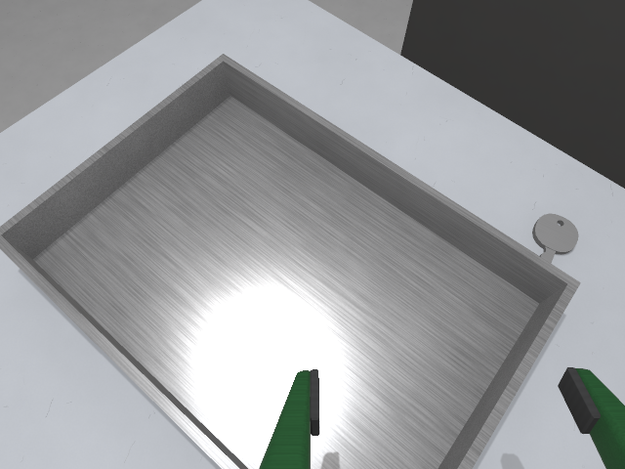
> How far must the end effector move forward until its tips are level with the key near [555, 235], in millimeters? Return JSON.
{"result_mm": 135}
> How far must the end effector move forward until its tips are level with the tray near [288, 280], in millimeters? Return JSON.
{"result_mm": 109}
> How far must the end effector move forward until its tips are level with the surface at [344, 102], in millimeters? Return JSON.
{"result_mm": 230}
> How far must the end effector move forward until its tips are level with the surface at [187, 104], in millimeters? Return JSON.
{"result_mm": 197}
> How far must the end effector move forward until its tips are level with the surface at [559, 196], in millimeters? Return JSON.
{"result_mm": 163}
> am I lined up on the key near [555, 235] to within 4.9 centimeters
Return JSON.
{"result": false}
